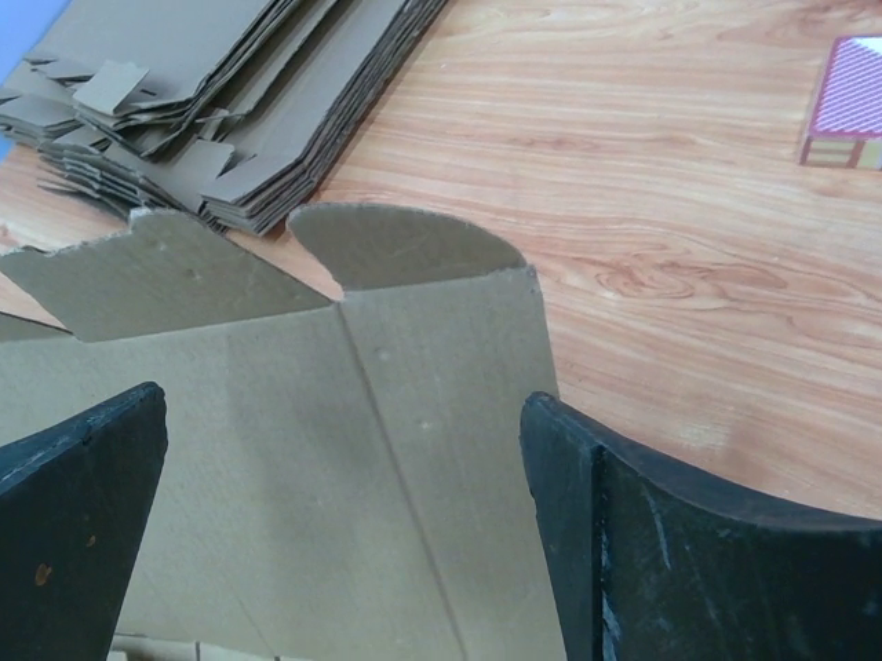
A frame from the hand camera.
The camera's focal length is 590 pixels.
Measured only along the gripper's pointing direction, how far away from the fingertips is the paper box @ (881, 127)? Report lengths in meters. Format: JSON Answer: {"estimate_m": 0.157}
Find the left/right offset of the paper box @ (881, 127) relative to the tips of the gripper. Report lengths in meters. Format: JSON Count right as positive. Answer: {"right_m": 0.238}
